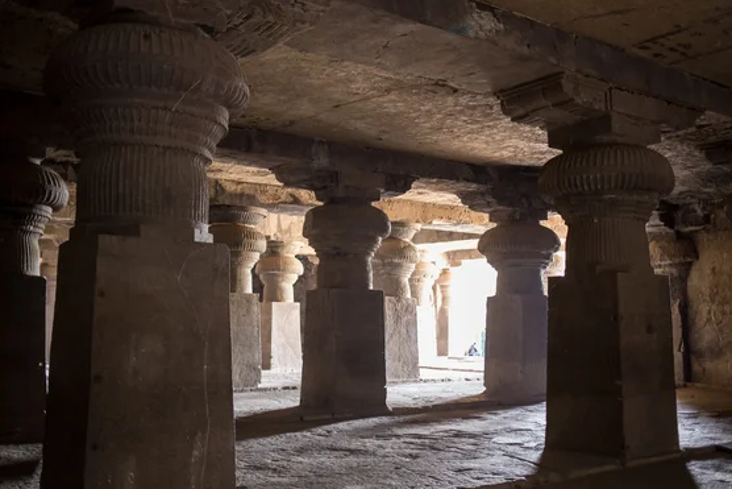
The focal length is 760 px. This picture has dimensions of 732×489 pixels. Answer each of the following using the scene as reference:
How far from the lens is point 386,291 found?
10.8 meters

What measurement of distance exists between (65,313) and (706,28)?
342cm

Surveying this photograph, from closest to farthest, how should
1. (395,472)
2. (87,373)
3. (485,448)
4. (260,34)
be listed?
1. (87,373)
2. (260,34)
3. (395,472)
4. (485,448)

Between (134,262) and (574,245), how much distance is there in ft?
9.79

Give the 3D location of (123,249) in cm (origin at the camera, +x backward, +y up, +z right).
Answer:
(-275, -2, -88)

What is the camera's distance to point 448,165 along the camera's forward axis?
7.43m

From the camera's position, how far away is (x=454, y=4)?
3.58 meters

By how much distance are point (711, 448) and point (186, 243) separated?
391 cm

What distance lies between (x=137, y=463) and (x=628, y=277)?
123 inches

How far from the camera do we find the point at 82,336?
2.74 metres

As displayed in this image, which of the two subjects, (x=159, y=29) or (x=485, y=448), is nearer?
(x=159, y=29)

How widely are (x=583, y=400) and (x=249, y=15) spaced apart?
10.1 feet

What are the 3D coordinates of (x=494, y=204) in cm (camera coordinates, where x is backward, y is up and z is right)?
(-806, 42, 137)

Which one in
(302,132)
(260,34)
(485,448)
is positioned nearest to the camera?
(260,34)

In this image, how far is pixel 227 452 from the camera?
2904 mm

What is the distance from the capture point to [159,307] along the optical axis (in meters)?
2.81

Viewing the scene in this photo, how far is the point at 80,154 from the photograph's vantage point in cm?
300

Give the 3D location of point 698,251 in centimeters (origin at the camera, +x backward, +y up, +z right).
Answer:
(-940, -8, 414)

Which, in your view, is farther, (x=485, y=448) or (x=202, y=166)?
(x=485, y=448)

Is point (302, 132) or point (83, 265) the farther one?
point (302, 132)

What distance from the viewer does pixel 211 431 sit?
288cm

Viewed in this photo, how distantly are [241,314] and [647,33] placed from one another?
19.1 ft

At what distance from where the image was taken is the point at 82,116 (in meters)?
2.91
